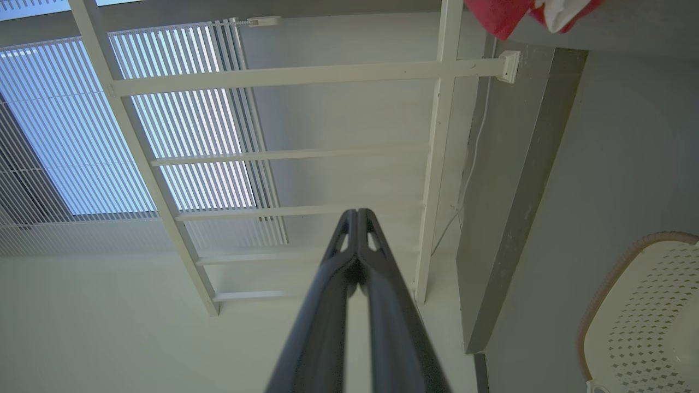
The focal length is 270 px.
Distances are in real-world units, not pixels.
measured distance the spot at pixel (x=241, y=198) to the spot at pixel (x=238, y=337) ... 22.3in
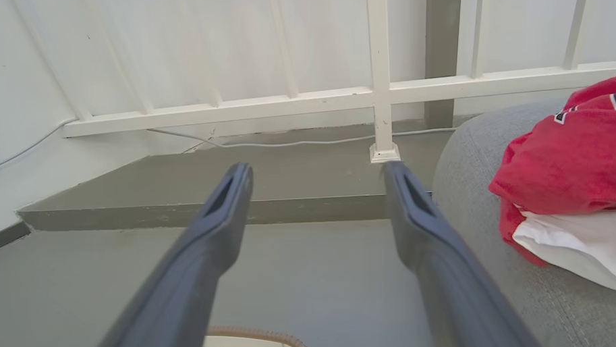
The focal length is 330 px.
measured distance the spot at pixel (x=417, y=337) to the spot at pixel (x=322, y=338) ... 6.1in
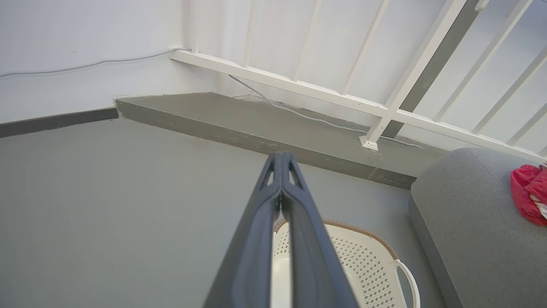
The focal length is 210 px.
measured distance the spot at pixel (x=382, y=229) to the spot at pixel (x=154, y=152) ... 31.1in
